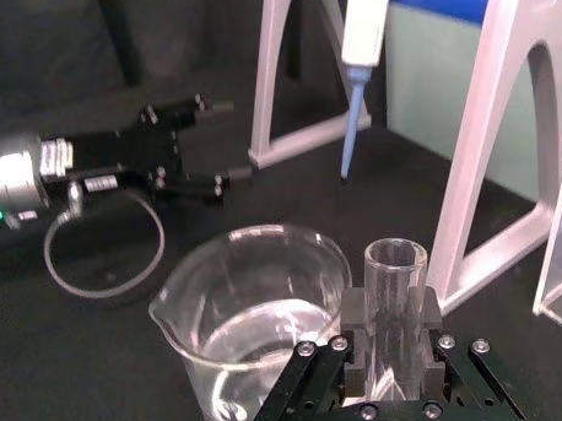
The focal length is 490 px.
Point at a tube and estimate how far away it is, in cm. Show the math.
Pixel: (394, 282)
Edge pixels: (366, 319), (421, 319)
Apparent size = 421 - 366 = 55 px
Physical size ≈ 1.6 cm
Depth = focal length * physical size / apparent size = 490 * 1.6 / 55 = 14.3 cm
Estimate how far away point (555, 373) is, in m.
0.327
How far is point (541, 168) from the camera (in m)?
0.412
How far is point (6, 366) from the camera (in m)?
0.349
